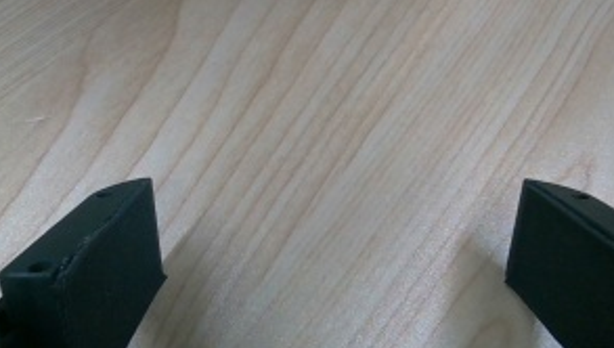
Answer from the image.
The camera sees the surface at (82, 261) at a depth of 6.4 centimeters.
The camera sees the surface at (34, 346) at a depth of 6.1 centimeters.
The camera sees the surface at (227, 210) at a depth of 10.7 centimeters.
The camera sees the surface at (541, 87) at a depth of 12.8 centimeters.
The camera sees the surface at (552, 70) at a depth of 13.1 centimeters.
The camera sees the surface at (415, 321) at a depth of 9.5 centimeters.
